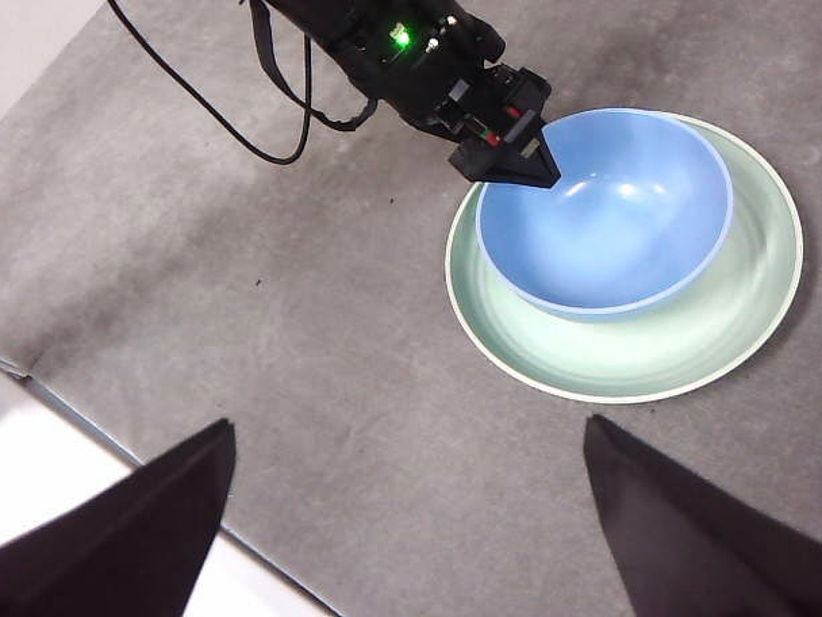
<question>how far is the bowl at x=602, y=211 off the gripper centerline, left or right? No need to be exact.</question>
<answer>That's 125mm right.</answer>
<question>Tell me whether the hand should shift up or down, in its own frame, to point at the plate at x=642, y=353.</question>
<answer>It's down.</answer>
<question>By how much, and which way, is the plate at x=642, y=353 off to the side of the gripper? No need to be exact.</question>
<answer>That's 131mm right.</answer>
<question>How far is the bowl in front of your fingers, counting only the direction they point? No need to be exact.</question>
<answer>Approx. 286mm.</answer>
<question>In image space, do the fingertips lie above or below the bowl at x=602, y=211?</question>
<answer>The fingertips appear below the bowl at x=602, y=211 in the image.</answer>
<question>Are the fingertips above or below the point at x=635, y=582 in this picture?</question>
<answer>The fingertips appear above the point at x=635, y=582 in the picture.</answer>
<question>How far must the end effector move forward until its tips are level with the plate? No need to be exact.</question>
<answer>About 204mm, forward only.</answer>
